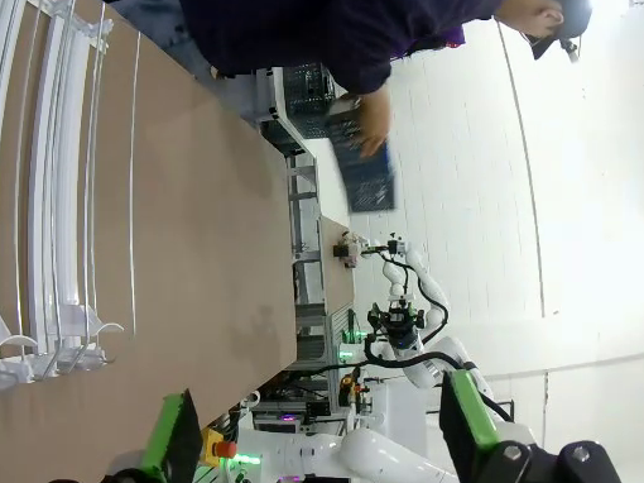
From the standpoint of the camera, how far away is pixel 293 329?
1281 mm

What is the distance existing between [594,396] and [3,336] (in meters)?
4.845

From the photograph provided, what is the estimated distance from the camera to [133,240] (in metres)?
0.546

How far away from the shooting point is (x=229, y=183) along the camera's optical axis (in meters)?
0.887

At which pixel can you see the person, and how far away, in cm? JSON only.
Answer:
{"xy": [350, 1], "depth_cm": 69.4}

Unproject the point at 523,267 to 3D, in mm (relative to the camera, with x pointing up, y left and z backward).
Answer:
(-238, -1987, -4206)

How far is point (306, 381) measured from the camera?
10.325 feet

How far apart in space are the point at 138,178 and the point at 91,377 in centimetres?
26.5

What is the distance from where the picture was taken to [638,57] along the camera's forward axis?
373.2 cm

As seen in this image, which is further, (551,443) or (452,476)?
(551,443)

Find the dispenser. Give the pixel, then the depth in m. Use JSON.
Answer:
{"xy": [3, 204], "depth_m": 0.332}

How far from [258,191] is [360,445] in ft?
2.078

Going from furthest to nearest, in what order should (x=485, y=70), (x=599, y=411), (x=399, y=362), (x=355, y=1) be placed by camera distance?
(x=485, y=70)
(x=599, y=411)
(x=399, y=362)
(x=355, y=1)

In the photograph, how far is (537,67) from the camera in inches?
165.82

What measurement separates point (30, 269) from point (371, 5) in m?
0.639

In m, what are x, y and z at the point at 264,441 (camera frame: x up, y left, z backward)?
(-0.496, 0.141, -1.053)

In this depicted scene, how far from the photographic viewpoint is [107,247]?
49.0 centimetres

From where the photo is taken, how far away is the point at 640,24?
3682 millimetres

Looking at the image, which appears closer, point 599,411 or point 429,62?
point 599,411

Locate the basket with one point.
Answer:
[357, 159]
